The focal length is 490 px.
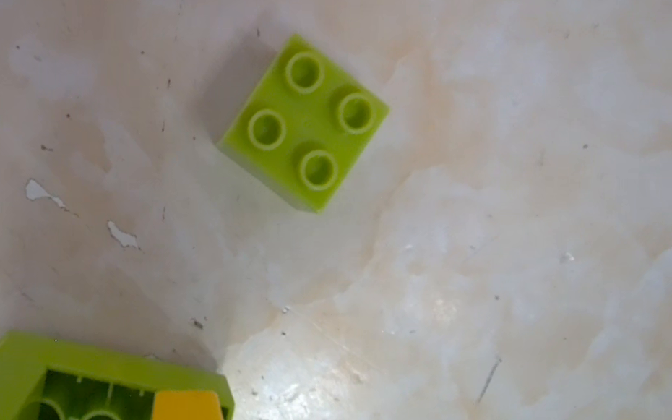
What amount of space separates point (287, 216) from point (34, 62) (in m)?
0.085

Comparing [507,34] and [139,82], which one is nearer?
[139,82]

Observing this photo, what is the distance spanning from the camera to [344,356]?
156mm

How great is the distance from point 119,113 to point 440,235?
4.04 inches

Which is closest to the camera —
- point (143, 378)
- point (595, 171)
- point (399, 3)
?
point (143, 378)

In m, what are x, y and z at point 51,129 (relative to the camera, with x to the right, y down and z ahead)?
(-0.081, -0.023, 0.124)

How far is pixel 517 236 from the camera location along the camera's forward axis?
0.173 meters

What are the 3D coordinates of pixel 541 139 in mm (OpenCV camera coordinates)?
(58, -20, 174)

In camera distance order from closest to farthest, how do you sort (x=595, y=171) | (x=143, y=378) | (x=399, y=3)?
(x=143, y=378)
(x=399, y=3)
(x=595, y=171)

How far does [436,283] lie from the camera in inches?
6.49

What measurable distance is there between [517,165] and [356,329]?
0.221 feet

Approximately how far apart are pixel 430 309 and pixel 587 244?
0.171ft

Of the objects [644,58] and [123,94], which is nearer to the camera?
[123,94]

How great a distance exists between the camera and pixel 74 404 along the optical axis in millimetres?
111

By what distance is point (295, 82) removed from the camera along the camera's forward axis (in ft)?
0.422

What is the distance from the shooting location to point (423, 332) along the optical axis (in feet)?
0.538

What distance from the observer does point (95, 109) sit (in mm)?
128

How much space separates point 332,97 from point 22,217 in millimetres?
93

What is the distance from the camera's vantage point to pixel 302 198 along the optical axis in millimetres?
130

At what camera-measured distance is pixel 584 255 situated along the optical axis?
18.0cm

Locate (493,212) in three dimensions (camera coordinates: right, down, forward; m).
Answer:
(0.044, 0.001, 0.170)

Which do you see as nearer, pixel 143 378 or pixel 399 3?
pixel 143 378

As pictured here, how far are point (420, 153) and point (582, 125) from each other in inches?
1.99
